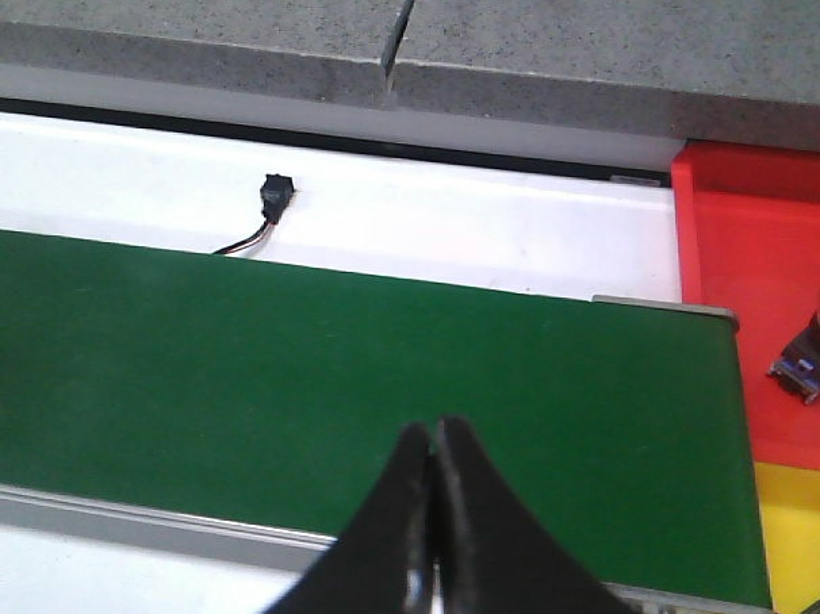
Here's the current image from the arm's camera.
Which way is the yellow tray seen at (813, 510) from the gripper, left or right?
right
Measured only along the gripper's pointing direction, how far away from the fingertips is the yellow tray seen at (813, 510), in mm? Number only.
204
